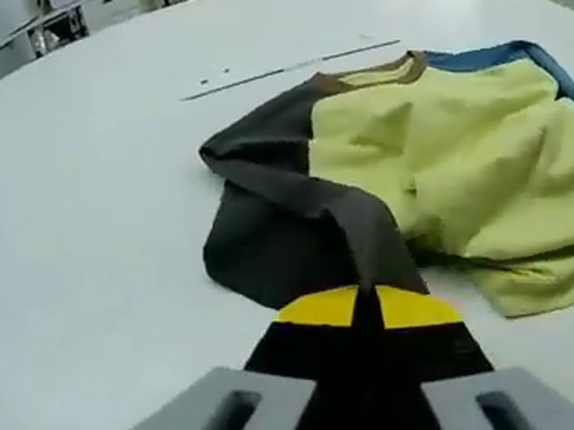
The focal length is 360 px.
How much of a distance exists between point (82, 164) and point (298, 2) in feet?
1.673

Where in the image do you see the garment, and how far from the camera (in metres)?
[457,174], 0.178 metres

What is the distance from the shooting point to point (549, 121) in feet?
0.570

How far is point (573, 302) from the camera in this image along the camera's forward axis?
150 millimetres

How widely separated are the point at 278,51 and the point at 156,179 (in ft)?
0.847

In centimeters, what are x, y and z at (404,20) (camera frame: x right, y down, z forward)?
(17.4, -29.7, 46.3)

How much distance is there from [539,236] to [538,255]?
0.011 meters

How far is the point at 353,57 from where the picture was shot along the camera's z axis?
15.57 inches

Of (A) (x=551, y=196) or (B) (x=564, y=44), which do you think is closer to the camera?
(A) (x=551, y=196)

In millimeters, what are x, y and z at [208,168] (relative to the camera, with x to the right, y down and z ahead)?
(-68, -38, 299)

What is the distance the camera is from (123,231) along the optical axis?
0.873 ft

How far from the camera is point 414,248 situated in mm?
200

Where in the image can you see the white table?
(30, 231)

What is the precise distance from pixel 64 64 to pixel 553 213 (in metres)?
0.879

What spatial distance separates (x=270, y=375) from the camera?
74 mm

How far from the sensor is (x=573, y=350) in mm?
135

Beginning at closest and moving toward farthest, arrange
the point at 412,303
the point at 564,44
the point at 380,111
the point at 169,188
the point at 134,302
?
the point at 412,303, the point at 134,302, the point at 380,111, the point at 169,188, the point at 564,44

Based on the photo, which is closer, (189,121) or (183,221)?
(183,221)

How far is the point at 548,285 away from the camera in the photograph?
150 millimetres
